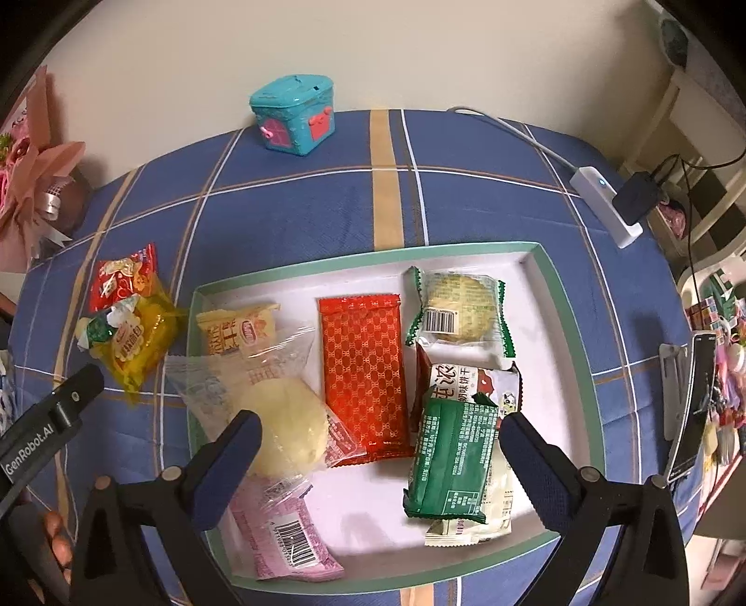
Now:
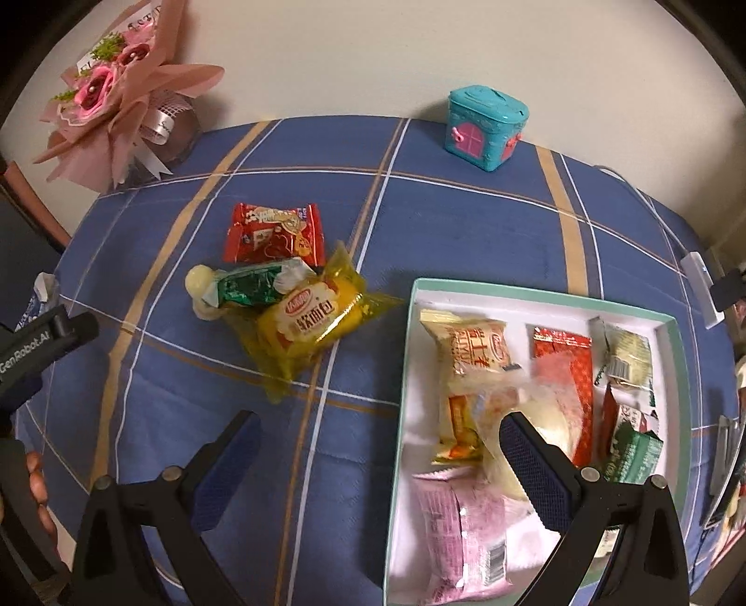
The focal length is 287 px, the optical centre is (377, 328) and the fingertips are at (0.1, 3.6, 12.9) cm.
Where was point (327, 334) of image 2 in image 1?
[142, 351]
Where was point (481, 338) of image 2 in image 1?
[232, 328]
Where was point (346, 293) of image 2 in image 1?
[150, 316]
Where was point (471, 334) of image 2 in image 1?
[224, 326]
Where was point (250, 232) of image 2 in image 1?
[102, 284]
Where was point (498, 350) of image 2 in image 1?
[249, 335]
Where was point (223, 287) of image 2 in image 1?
[88, 332]
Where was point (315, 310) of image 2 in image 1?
[132, 335]
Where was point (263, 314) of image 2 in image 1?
[110, 346]
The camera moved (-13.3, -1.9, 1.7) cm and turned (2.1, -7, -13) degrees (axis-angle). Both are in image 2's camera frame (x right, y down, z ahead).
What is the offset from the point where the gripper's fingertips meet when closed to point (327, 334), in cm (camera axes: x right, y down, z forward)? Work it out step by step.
Same point in image 1: (142, 351)
Lens distortion: too large to triangulate
Estimated depth ≈ 17.4 cm
Right of the camera = (x - centre x) · depth / focal length = (327 - 377) · 17.4 / 287 = -3.0 cm
Down from the camera = (y - centre y) · depth / focal length = (334 - 328) · 17.4 / 287 = 0.4 cm
Offset = (right, down, depth) - fingertips = (-3.0, 0.4, 17.4) - (0.1, 3.6, 12.9) = (-3.1, -3.2, 4.5) cm
If I closed now, would that point be between the fingertips? no
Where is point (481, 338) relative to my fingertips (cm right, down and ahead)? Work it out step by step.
Same point in image 1: (232, 328)
Lens distortion: too large to triangulate
Estimated depth ≈ 16.4 cm
Right of the camera ≈ 6.2 cm
Down from the camera ≈ 0.6 cm
Offset = (right, down, depth) - fingertips = (6.2, 0.6, 16.4) - (0.1, 3.6, 12.9) = (6.1, -3.0, 3.5) cm
If I closed now, would that point be between the fingertips? no
